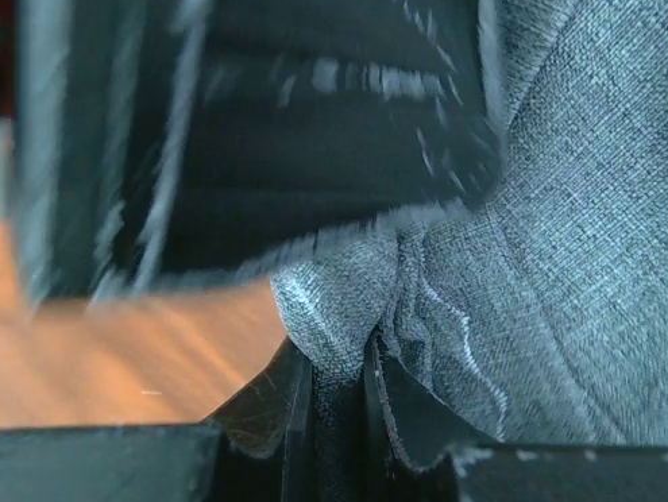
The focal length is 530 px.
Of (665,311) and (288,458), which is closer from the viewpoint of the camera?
(288,458)

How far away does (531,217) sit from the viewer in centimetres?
11.8

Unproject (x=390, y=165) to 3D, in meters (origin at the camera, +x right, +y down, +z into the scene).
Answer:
(0.008, -0.013, 0.078)

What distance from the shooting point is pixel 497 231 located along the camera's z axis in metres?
0.121

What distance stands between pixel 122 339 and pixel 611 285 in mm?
168

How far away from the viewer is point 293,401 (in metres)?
0.090

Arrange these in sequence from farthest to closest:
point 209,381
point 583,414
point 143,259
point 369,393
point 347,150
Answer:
1. point 209,381
2. point 583,414
3. point 369,393
4. point 347,150
5. point 143,259

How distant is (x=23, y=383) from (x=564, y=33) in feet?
0.815

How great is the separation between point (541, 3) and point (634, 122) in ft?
0.103

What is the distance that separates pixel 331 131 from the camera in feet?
0.221

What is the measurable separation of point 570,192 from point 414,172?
1.99 inches

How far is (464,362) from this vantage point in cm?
12.8

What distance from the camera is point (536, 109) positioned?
0.115m

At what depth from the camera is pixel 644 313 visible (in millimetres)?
113

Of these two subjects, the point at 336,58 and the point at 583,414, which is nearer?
the point at 336,58

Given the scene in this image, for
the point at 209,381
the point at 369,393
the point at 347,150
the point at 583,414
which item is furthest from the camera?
the point at 209,381

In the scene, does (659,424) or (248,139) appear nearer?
(248,139)

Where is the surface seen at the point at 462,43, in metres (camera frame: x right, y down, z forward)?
(0.018, -0.029, 0.075)

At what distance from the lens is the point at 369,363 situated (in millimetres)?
112

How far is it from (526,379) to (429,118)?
0.074 m

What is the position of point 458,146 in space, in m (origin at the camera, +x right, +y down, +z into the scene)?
(0.020, -0.017, 0.088)

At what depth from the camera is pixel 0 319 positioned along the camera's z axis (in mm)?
235

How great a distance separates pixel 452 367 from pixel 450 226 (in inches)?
1.39
